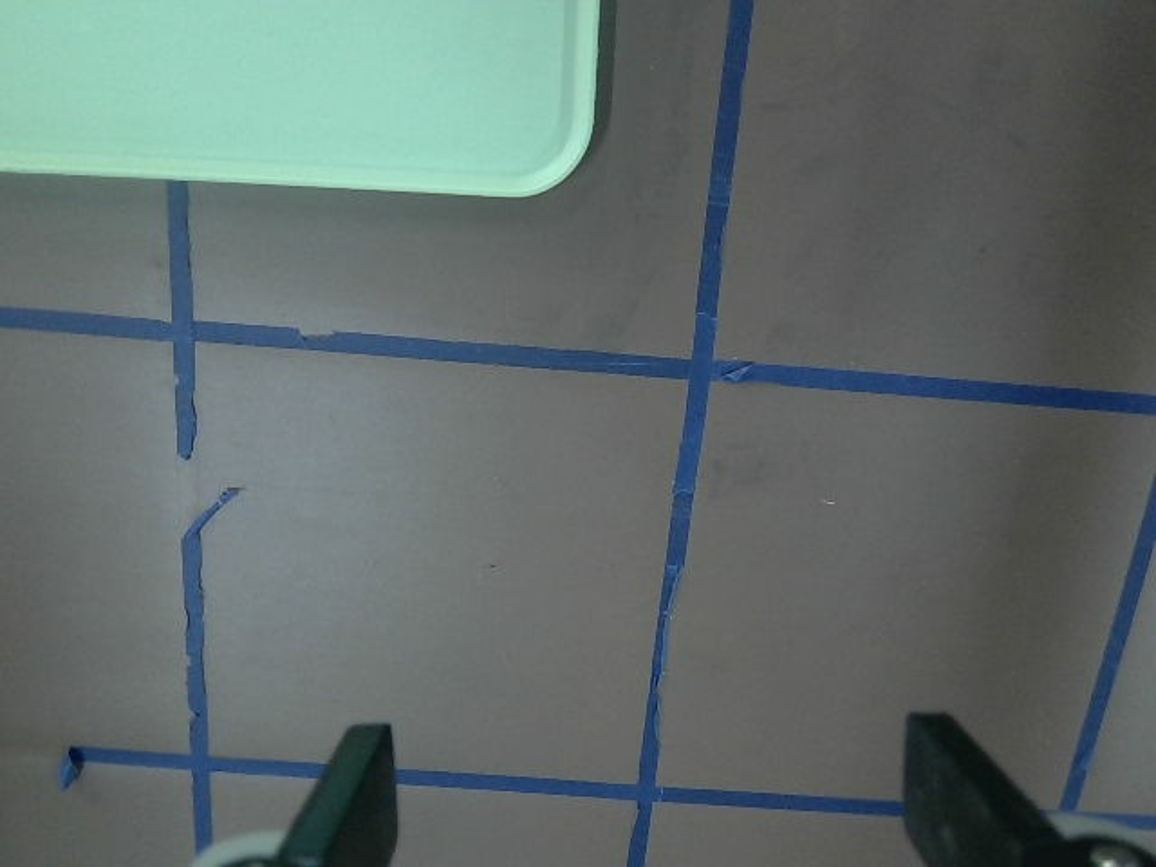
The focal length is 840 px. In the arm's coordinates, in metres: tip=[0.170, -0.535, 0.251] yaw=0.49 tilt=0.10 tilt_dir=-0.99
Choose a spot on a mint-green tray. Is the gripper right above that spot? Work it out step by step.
Mint-green tray: pixel (288, 93)
Where the gripper would land: (605, 448)
Offset right in the picture ≈ -0.136 m
Offset up in the picture ≈ 0.164 m
Picture right, in the arm's axes = (cos(yaw), sin(yaw)) = (cos(0.49), sin(0.49)) = (0.882, 0.471)
Picture up, in the arm's axes = (-sin(yaw), cos(yaw)) = (-0.471, 0.882)
Move = offset right * picture right + offset up * picture up = -0.136 * (0.882, 0.471) + 0.164 * (-0.471, 0.882) = (-0.197, 0.081) m
New position = tip + move = (0.170, -0.535) + (-0.197, 0.081) = (-0.027, -0.454) m
Distance to move = sqrt((-0.197)^2 + 0.081^2) = 0.213 m
Lined up (within 0.02 m)? 0.213 >= 0.02, so no
